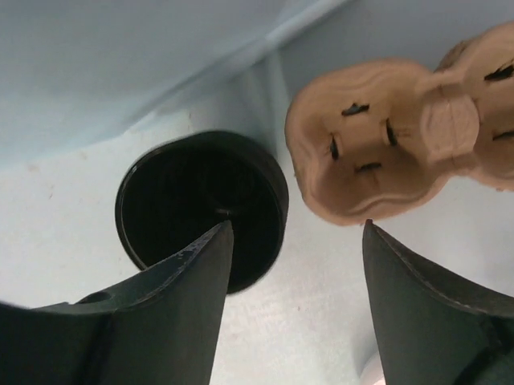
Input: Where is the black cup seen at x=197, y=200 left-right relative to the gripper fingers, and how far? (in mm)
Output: left 75 mm
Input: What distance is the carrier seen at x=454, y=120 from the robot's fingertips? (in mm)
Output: 140 mm
